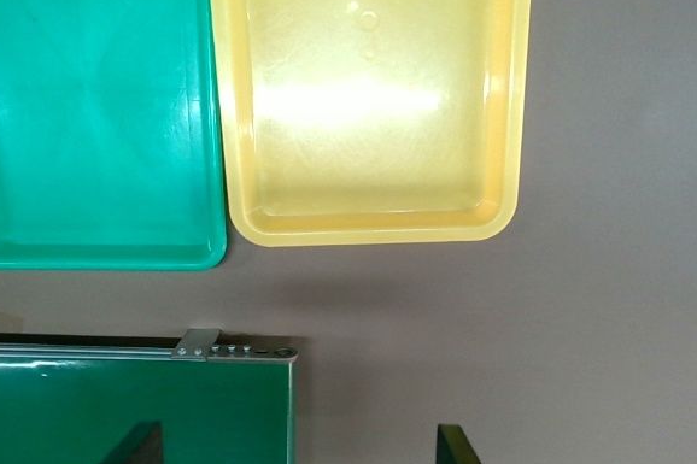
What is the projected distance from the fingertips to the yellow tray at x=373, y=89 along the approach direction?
287 mm
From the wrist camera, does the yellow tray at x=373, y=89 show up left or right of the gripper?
right
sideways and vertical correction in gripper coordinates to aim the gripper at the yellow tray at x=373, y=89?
right 49 mm; up 190 mm
